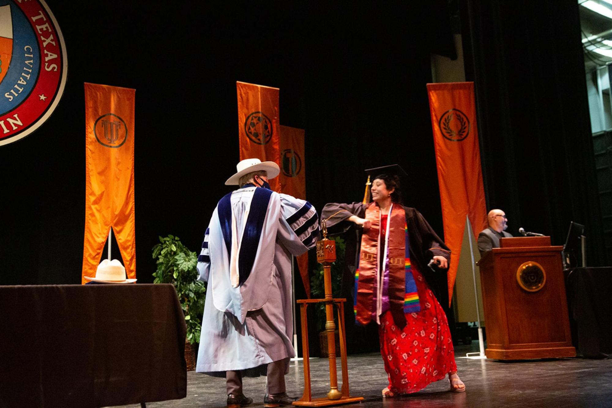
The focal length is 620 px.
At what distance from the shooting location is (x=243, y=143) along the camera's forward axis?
6172mm

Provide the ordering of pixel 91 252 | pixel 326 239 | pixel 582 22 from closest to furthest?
1. pixel 326 239
2. pixel 91 252
3. pixel 582 22

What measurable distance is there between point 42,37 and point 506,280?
5084 mm

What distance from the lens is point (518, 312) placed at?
5219 millimetres

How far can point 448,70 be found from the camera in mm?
9977

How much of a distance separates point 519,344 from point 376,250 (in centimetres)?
230

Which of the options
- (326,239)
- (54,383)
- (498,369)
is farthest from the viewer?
(498,369)

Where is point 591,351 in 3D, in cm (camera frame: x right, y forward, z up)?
(245, 527, -126)

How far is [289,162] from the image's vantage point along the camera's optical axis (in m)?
7.91

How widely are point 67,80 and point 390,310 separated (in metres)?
4.59

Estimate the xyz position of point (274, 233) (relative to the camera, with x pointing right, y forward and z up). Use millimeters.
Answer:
(-177, 3443, -164)

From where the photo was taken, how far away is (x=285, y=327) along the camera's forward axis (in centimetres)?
343

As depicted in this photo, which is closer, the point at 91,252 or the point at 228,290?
the point at 228,290

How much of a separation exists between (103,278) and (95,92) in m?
2.90

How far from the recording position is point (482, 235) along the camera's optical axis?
607cm

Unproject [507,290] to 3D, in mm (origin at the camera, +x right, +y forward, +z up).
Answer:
(1718, 5238, -732)

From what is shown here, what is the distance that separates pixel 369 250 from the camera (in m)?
3.62

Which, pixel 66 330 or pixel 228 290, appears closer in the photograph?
pixel 66 330

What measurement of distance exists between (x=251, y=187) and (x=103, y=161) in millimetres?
2900

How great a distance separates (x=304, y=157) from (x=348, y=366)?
306 centimetres

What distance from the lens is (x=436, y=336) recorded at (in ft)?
11.7

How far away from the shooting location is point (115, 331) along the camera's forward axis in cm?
282
